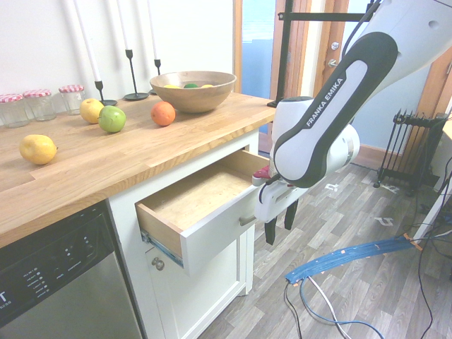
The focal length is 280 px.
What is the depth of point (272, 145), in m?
0.593
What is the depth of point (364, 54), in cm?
35.9
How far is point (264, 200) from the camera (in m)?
0.574
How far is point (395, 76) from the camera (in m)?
0.366
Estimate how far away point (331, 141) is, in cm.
41.2
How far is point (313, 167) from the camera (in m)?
0.434
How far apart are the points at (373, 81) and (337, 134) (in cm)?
8.3
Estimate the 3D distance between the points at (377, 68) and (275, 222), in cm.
39.3
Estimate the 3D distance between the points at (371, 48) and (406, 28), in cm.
4.4
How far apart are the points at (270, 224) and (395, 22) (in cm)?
43.7
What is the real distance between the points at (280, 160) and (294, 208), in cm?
26.9
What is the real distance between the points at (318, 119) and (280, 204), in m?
0.252
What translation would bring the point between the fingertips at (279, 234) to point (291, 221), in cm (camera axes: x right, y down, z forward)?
3.3, -3.3, 0.9
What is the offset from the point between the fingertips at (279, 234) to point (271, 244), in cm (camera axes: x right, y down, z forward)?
-2.6, 1.3, -3.8
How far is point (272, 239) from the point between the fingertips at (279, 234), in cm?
5.5
